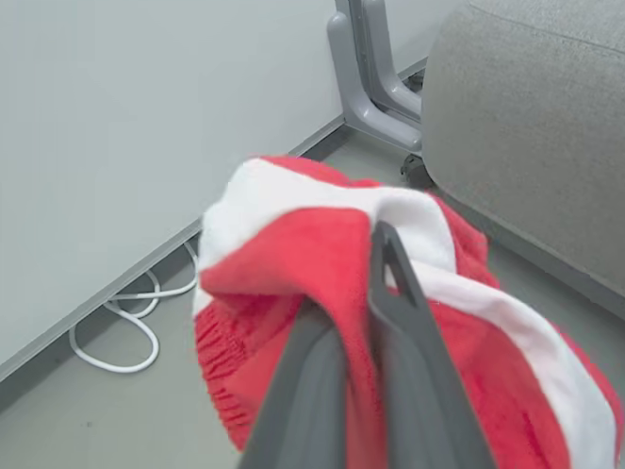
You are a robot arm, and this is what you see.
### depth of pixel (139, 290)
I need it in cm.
71.3 centimetres

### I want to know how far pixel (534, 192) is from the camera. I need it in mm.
424 millimetres

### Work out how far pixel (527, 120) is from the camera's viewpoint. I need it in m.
0.385 metres

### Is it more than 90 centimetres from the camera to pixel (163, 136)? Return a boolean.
false

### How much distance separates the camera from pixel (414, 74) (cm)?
82.8 centimetres

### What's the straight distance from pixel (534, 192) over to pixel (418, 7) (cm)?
47.8 centimetres

